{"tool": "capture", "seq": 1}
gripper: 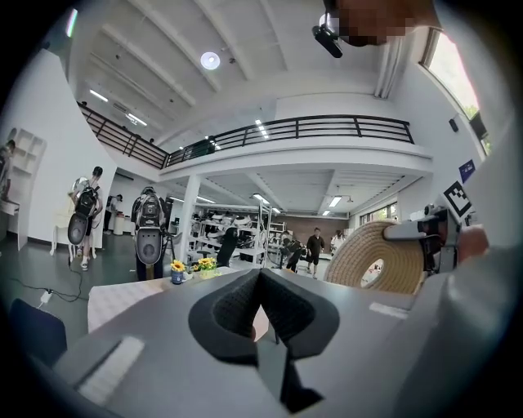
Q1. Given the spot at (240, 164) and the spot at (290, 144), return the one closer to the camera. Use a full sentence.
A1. Looking at the spot at (240, 164) and the spot at (290, 144), the camera sits closer to the spot at (290, 144).

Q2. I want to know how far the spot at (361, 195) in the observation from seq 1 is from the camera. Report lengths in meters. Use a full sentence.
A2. From where the picture was taken, the spot at (361, 195) in the observation from seq 1 is about 3.62 metres away.

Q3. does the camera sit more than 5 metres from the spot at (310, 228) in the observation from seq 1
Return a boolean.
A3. true

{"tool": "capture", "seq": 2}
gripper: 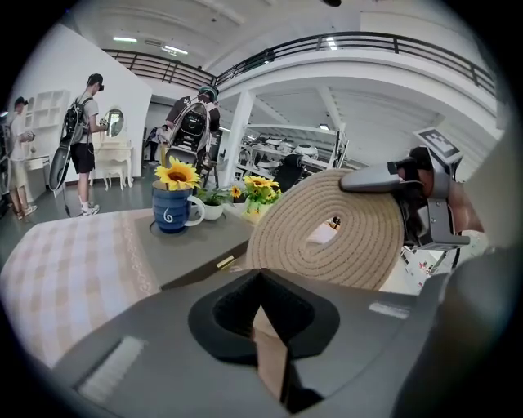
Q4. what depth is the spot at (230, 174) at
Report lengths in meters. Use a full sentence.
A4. The spot at (230, 174) has a depth from the camera of 2.71 metres.

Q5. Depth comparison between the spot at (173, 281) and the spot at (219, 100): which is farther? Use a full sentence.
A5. For the spot at (173, 281) versus the spot at (219, 100), the deeper object is the spot at (219, 100).

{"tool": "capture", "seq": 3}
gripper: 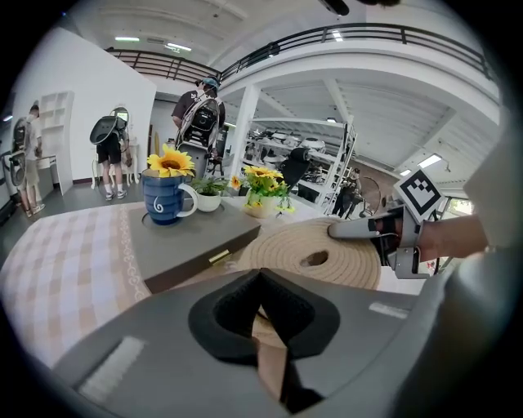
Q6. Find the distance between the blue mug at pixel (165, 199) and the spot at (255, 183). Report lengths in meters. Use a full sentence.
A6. The vector from the blue mug at pixel (165, 199) to the spot at (255, 183) has a length of 0.24 metres.

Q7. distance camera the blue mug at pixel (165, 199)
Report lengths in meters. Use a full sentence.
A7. Relative to the camera, the blue mug at pixel (165, 199) sits at a depth of 0.17 metres.

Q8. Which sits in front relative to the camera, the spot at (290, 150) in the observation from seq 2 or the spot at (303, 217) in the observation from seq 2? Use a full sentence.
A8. Weighing the spot at (290, 150) in the observation from seq 2 against the spot at (303, 217) in the observation from seq 2 for camera distance, the nearer is the spot at (303, 217) in the observation from seq 2.

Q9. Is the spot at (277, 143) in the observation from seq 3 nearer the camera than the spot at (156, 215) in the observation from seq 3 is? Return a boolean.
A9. false

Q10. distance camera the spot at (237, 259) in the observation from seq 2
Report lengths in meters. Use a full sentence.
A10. The spot at (237, 259) in the observation from seq 2 appears at a camera distance of 0.26 metres.

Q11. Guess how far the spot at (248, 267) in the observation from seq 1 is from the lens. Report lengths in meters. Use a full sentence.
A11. The scene depth at the spot at (248, 267) in the observation from seq 1 is 2.36 metres.

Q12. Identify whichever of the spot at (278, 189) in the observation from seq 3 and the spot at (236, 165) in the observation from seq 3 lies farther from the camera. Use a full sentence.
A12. Given the spot at (278, 189) in the observation from seq 3 and the spot at (236, 165) in the observation from seq 3, the farther one from the lens is the spot at (236, 165) in the observation from seq 3.

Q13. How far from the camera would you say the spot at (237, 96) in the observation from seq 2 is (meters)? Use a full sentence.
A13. The distance between the lens and the spot at (237, 96) in the observation from seq 2 is 2.41 metres.

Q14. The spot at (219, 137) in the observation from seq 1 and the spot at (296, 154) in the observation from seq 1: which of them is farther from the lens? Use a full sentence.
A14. Of the spot at (219, 137) in the observation from seq 1 and the spot at (296, 154) in the observation from seq 1, the camera is farther from the spot at (219, 137) in the observation from seq 1.

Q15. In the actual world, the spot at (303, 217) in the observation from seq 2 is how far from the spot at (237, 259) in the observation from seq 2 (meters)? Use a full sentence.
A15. The distance of the spot at (303, 217) in the observation from seq 2 from the spot at (237, 259) in the observation from seq 2 is about 0.18 metres.

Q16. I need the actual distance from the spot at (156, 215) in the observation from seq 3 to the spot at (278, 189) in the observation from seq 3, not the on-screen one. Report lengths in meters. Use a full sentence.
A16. The estimated distance from the spot at (278, 189) in the observation from seq 3 to the spot at (156, 215) in the observation from seq 3 is 0.32 metres.

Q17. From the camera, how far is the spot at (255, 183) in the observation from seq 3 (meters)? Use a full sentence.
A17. Relative to the camera, the spot at (255, 183) in the observation from seq 3 sits at a depth of 0.36 metres.

